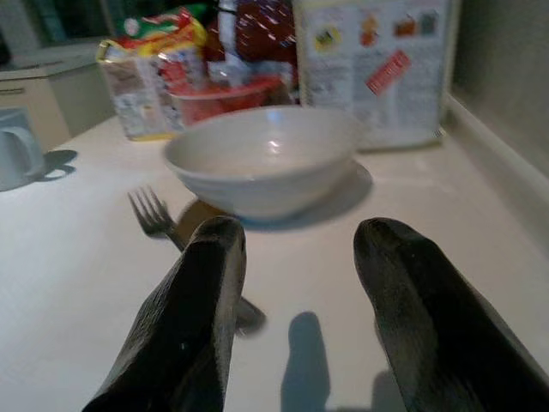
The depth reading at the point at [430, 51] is 30.9 centimeters.
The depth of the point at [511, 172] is 25.5 centimeters.
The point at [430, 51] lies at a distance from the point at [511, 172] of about 13.0 centimeters.
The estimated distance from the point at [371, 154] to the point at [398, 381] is 30.7 centimeters.
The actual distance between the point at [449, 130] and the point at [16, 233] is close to 43.3 centimeters.
